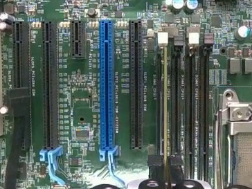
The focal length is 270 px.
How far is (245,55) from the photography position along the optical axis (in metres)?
0.19

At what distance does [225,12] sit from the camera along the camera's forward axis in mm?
189

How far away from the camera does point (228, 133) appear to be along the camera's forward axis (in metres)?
0.19

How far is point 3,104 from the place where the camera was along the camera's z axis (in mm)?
203

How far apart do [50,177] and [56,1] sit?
0.12 m

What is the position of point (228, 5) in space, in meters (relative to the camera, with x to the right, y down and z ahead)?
(0.074, -0.065, 0.189)

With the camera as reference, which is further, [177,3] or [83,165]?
[83,165]

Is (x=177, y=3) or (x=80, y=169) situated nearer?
(x=177, y=3)

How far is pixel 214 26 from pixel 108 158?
0.392 feet

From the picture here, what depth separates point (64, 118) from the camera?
0.20 meters

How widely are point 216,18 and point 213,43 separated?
0.03 meters

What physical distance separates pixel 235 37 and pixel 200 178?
10.6cm

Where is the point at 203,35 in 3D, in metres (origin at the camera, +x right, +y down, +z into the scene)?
(0.056, -0.042, 0.191)

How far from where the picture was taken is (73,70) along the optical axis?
20.1cm

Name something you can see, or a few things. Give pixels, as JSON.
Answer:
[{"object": "ram", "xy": [165, 112]}]

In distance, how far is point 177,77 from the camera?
0.19 metres

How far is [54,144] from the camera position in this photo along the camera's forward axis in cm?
19.9
